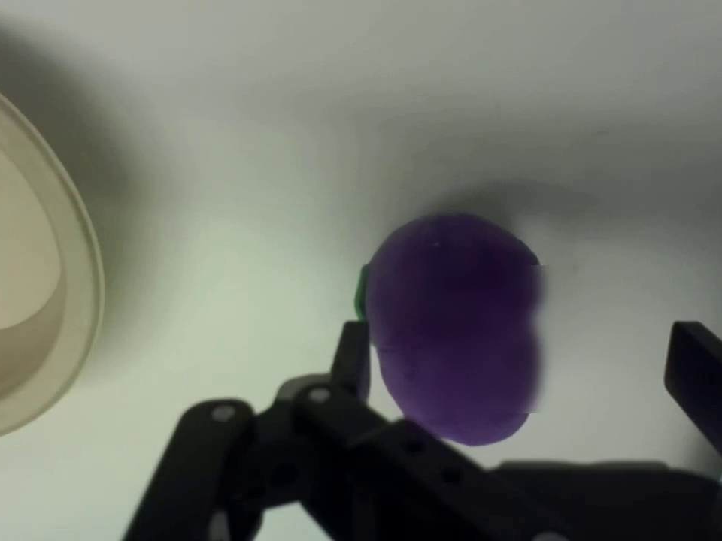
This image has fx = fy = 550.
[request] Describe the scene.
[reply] A rounded purple object with a bit of green at its side sits on a pale surface, near a black gripper. Part of a cream-coloured round container is visible at the left edge.
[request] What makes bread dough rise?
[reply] Yeast, usually.
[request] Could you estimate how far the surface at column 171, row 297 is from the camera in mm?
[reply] 252mm
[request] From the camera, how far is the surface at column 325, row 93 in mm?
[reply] 219mm
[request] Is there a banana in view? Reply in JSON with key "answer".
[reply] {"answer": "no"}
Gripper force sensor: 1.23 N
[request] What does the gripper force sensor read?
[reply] The gripper force sensor reads 1.23 N.
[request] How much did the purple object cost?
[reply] Can't tell from the photo.
